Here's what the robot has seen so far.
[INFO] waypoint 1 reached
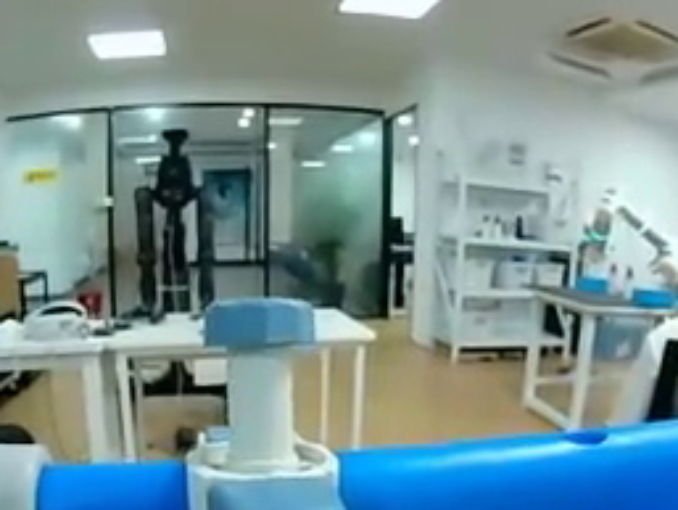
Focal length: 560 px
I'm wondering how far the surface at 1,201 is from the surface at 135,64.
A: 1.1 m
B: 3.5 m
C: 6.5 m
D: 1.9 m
D
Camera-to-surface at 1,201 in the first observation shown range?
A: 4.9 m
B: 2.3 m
A
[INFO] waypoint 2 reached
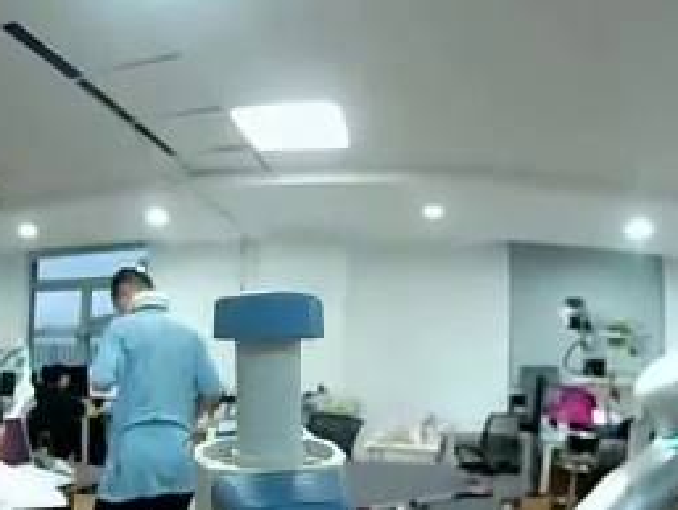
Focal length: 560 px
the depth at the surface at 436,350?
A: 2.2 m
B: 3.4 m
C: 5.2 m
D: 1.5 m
C
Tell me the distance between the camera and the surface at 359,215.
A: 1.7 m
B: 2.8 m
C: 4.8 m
C
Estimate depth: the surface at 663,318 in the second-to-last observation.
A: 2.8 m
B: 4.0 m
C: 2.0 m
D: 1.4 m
A
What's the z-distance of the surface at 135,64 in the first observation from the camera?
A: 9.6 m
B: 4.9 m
B
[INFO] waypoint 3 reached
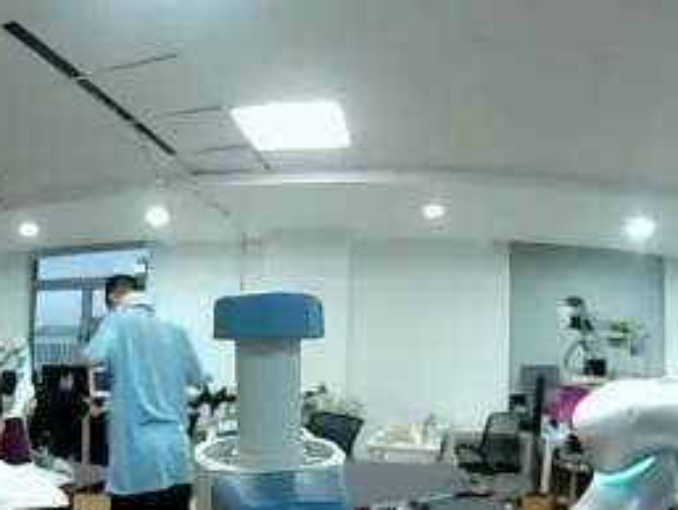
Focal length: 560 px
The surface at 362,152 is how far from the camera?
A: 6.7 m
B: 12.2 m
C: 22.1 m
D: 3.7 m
D
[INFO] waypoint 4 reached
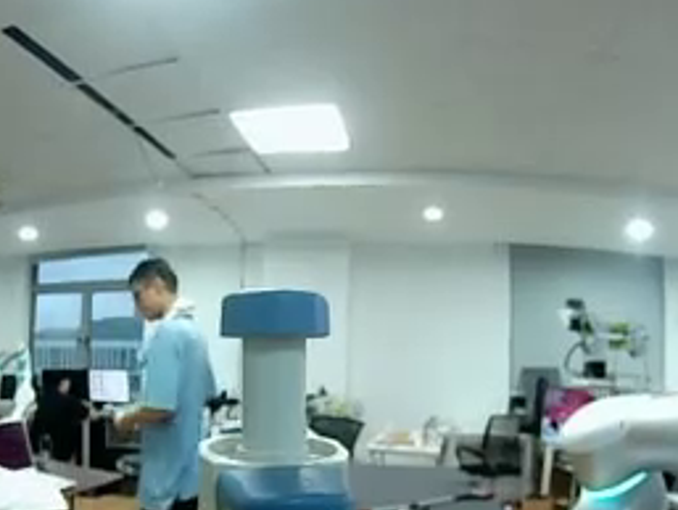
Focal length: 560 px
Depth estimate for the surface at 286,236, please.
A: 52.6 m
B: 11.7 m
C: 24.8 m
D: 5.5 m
D
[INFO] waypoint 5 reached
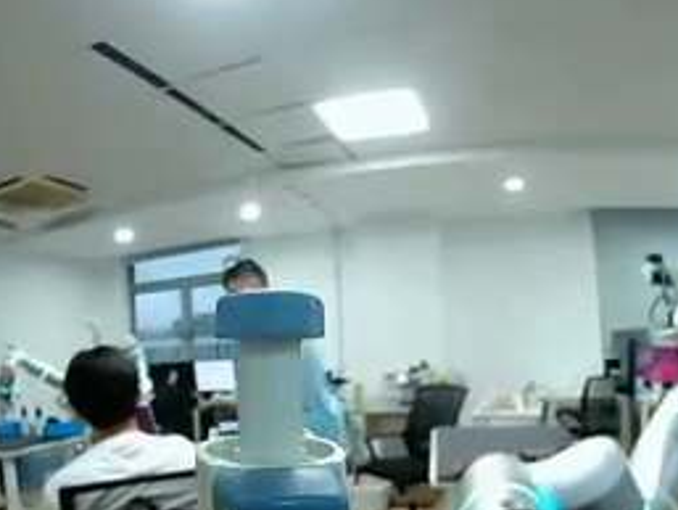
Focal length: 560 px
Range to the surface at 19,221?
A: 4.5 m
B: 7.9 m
A
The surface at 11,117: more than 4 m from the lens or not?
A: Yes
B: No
B
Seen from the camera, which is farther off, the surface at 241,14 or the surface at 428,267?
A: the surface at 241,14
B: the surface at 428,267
B
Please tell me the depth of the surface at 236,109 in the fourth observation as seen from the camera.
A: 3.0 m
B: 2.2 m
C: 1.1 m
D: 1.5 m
A
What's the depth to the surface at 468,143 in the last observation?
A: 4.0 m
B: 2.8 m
A
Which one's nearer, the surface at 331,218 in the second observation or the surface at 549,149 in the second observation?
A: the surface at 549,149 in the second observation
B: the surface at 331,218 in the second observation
A
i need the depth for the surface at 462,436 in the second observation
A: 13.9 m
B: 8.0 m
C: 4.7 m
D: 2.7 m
C
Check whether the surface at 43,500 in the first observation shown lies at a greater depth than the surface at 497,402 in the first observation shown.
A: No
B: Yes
A
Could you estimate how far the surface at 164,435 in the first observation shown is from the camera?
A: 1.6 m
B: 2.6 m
B
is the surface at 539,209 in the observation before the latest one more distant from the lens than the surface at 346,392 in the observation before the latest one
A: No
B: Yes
A
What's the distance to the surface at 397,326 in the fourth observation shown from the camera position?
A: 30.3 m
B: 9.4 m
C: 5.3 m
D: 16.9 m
C
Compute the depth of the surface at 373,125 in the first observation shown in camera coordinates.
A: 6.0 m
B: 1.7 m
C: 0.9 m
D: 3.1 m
A
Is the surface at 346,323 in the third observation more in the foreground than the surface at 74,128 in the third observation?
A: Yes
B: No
B
